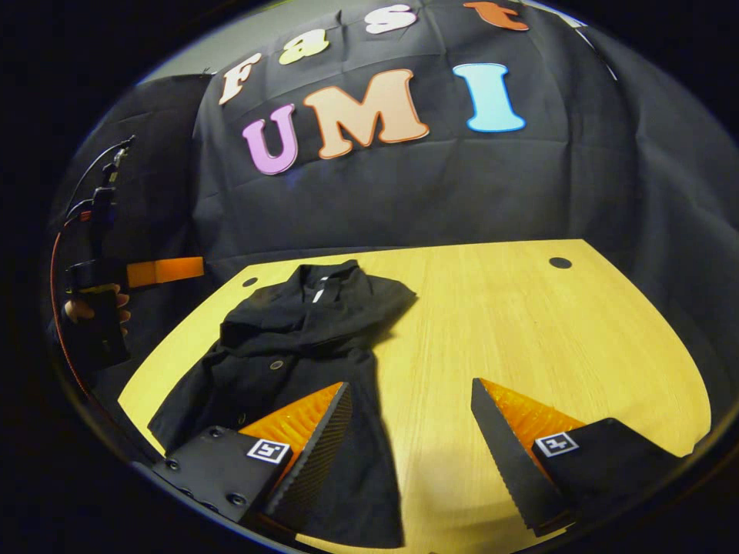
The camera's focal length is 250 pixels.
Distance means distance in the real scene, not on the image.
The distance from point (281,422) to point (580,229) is 34.0 inches.
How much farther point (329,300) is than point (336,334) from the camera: 5.6 inches.
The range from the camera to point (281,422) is 3.7 inches.
